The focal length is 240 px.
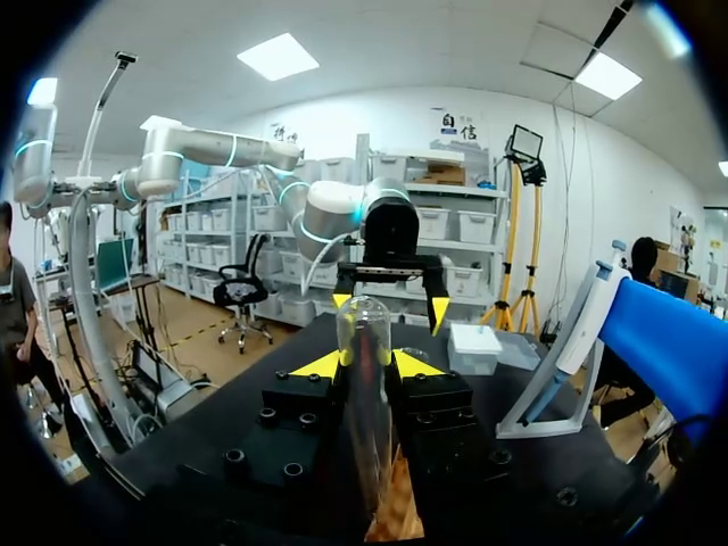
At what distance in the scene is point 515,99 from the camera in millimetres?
1748

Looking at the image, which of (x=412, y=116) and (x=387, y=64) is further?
(x=412, y=116)

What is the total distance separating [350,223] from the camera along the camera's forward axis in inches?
17.55

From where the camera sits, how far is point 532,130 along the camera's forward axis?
1763 millimetres

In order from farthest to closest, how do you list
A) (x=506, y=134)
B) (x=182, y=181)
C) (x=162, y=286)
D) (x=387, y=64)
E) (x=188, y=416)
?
(x=162, y=286), (x=182, y=181), (x=506, y=134), (x=387, y=64), (x=188, y=416)

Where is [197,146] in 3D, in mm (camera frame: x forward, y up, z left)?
(433, 301, 430)

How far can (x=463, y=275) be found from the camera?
66.98 inches

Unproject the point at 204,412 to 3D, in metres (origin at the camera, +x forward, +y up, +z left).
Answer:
(0.269, -0.240, 0.269)

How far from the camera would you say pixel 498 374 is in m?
0.423

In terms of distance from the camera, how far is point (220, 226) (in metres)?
2.320

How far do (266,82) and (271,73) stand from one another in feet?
1.043

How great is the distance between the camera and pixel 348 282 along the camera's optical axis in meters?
0.278

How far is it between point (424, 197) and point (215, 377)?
2.288 meters

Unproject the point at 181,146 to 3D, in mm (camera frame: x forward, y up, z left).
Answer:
(397, 292, 457)

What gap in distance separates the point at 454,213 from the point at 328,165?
112.2cm

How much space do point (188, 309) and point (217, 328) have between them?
77.7cm

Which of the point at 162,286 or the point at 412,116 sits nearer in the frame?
the point at 412,116

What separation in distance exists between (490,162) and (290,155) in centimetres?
203.8

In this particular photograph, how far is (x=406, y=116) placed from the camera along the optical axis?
2.112 m

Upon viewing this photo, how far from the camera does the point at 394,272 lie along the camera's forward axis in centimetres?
30.8

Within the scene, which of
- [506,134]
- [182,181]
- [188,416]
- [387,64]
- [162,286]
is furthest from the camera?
[162,286]

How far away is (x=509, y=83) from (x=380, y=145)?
5.166ft
